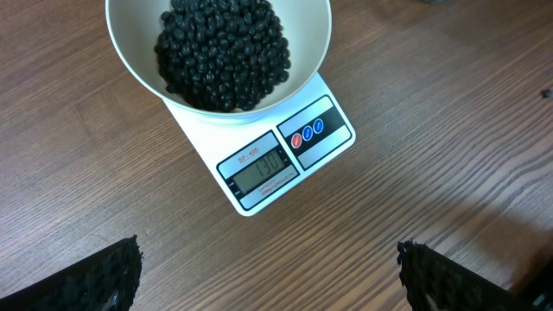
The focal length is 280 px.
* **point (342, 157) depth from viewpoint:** 0.318 meters
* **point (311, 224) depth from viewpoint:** 0.304 meters
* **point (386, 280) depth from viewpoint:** 0.309 meters
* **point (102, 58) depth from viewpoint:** 0.290 meters
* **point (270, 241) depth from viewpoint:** 0.295 meters
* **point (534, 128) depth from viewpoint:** 0.364 meters
